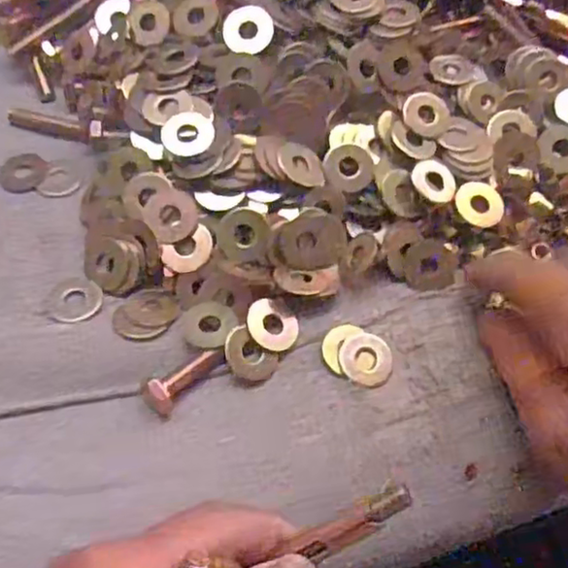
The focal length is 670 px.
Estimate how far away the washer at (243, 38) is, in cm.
28.0
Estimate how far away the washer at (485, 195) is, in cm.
28.0
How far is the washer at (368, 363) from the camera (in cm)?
25.6
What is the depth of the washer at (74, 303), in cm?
26.3
